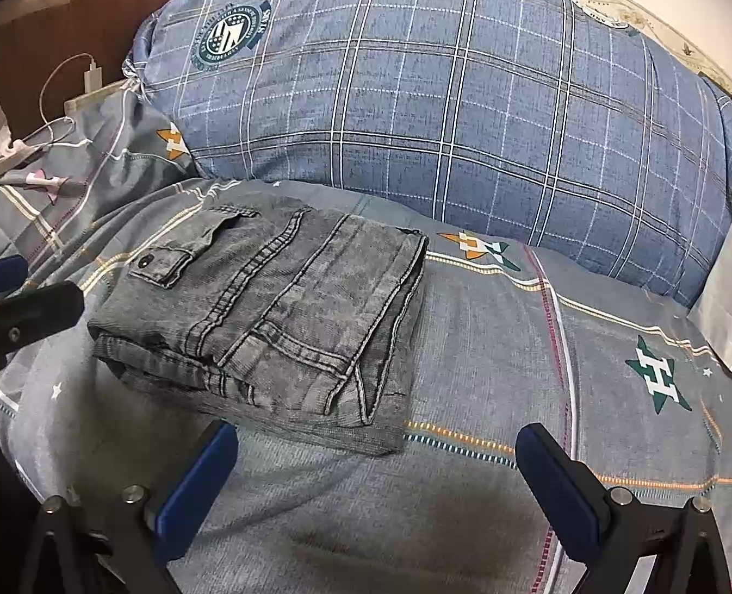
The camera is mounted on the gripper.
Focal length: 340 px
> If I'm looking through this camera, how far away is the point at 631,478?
0.177 m
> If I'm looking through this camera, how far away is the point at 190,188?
0.482 m
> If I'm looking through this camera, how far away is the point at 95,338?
0.184 m
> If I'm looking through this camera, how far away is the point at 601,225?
0.416 m
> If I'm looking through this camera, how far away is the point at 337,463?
0.186 m
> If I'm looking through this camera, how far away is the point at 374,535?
0.157 m
